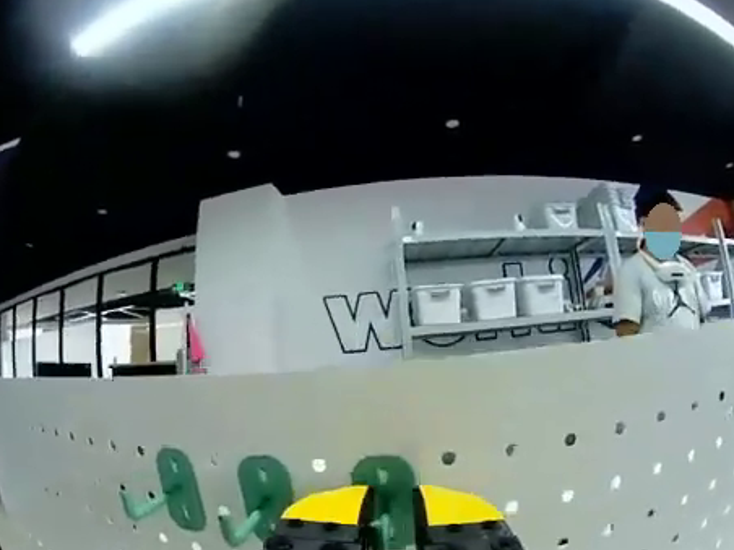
Input: Need depth of the spot at (551,425) from the camera. A rough figure will do.
Output: about 0.1 m
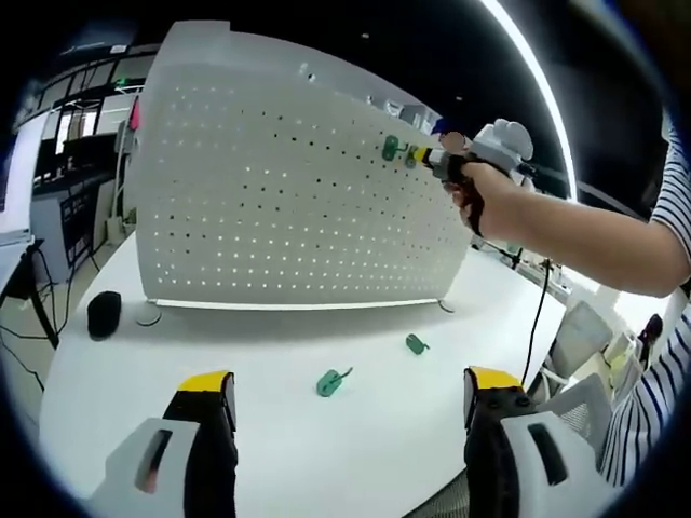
Input: Need depth of the spot at (479,350) from the camera. A rough figure will do.
Output: about 0.4 m
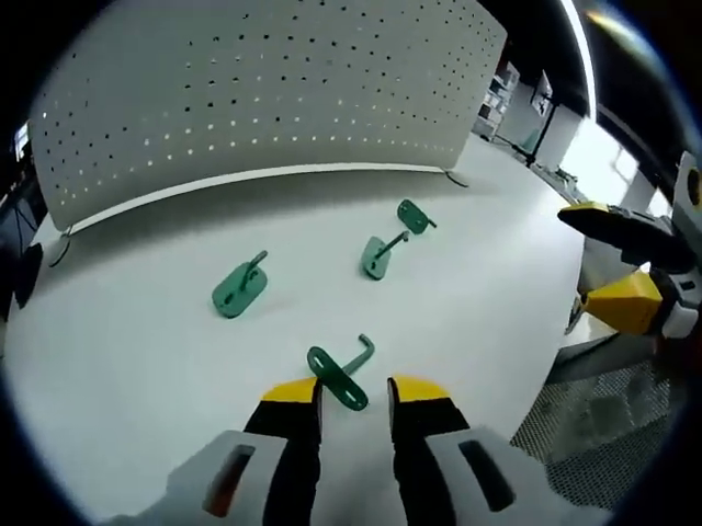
Input: Need depth of the spot at (353,190) from the camera. A rough figure will do.
Output: about 0.3 m
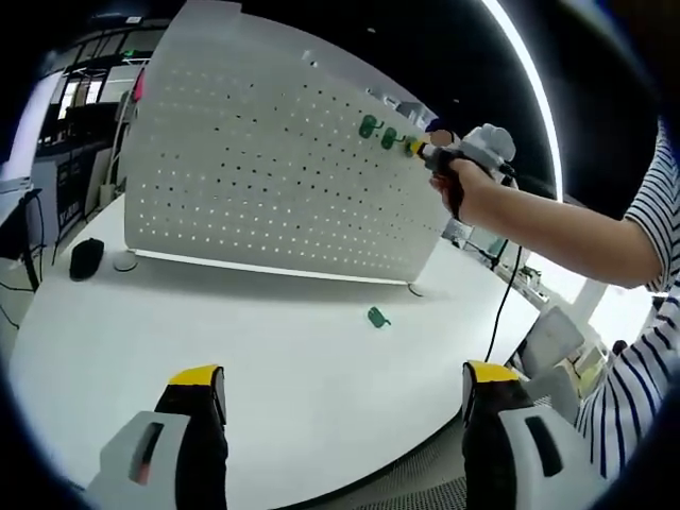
Input: Need depth of the spot at (278,159) from the camera. A rough figure will do.
Output: about 0.3 m
